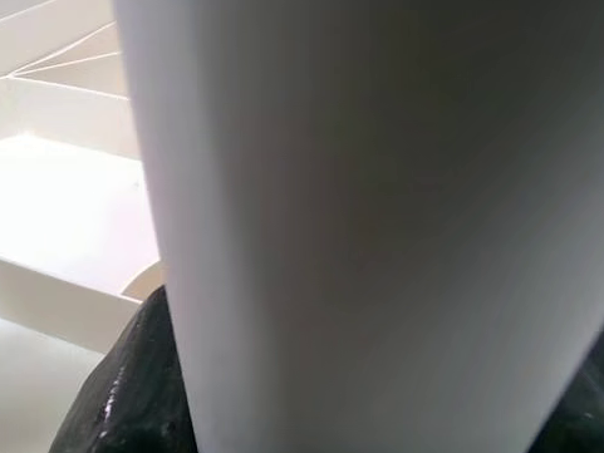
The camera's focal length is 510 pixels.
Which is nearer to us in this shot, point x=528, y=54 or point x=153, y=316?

point x=528, y=54

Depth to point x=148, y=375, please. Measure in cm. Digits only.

6.0

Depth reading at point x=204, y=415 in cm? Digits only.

6.0

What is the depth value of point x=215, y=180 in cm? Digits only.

5.3

